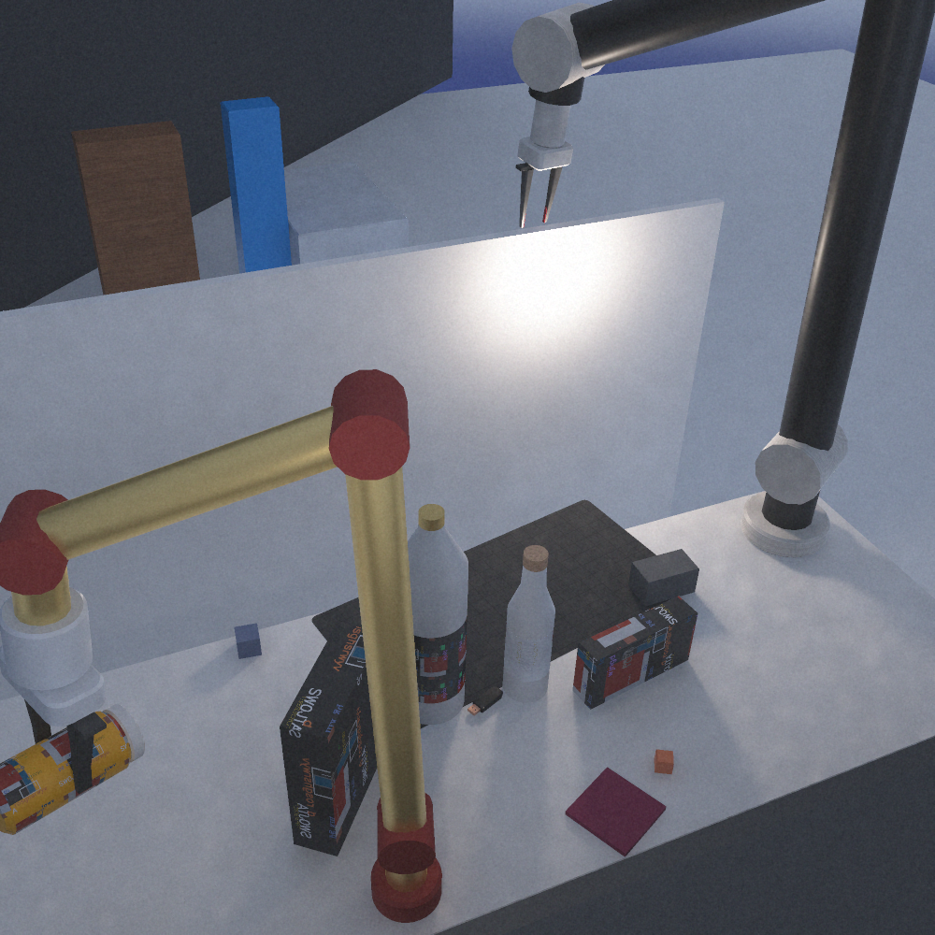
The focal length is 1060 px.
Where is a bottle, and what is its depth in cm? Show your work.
Pixel: (529, 631)
Endpoints: (507, 622), (554, 625)
Span in pixels = sqrt((554 - 507)^2 + (625 - 622)^2) = 47 px
True span: about 5.8 cm
Distance from the camera = focal length * true span / span in pixels = 1060 * 5.8 / 47 = 130.8 cm
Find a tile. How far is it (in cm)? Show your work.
Pixel: (615, 811)
Endpoints: (586, 789), (645, 831)
Span in pixels = sqrt((645 - 586)^2 + (831 - 789)^2) = 72 px
True span: about 8.4 cm
Distance from the camera = focal length * true span / span in pixels = 1060 * 8.4 / 72 = 123.7 cm
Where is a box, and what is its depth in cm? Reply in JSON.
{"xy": [329, 744], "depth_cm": 108.2}
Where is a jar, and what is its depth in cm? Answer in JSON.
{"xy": [51, 769], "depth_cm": 95.9}
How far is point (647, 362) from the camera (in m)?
1.972
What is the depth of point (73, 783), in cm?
97.0
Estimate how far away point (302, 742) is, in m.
1.088
